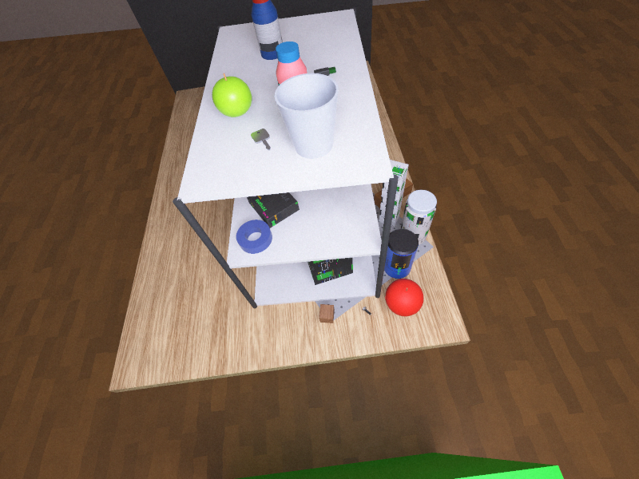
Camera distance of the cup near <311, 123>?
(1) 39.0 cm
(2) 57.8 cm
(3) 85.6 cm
(1)
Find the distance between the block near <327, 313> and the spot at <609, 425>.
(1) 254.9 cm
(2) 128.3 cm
(2)
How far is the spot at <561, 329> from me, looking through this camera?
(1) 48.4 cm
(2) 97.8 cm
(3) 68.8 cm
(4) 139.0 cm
(4)
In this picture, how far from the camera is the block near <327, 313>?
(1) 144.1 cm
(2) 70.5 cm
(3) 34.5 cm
(2)
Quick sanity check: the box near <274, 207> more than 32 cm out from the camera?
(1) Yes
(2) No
(1)
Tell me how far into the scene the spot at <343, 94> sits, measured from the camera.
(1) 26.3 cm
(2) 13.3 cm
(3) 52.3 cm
(3)
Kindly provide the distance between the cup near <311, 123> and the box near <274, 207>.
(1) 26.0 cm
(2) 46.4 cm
(1)
